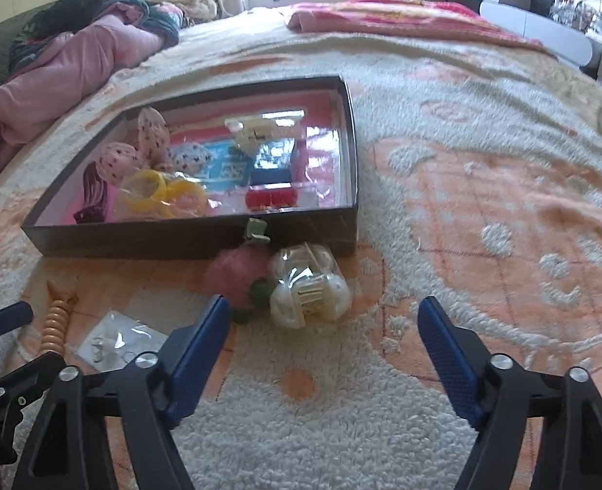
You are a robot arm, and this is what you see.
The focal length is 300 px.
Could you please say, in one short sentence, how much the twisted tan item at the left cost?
I'm sorry, but I can't tell its price from the photo.
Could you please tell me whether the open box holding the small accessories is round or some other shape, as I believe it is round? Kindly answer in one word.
Rectangular
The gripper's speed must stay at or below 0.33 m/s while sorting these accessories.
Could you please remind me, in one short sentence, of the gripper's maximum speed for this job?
The gripper's maximum speed is 0.33 m/s.
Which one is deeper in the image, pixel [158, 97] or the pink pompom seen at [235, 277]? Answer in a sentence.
In this photo, of the pink pompom seen at [235, 277] and pixel [158, 97], the more distant one is pixel [158, 97].
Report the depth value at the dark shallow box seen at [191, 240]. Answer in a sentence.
By my estimate, the dark shallow box seen at [191, 240] is 17.3 cm from the camera.
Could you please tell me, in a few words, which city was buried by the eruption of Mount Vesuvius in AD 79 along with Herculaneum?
The Roman city of Pompeii
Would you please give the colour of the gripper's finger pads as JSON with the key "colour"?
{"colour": "blue"}
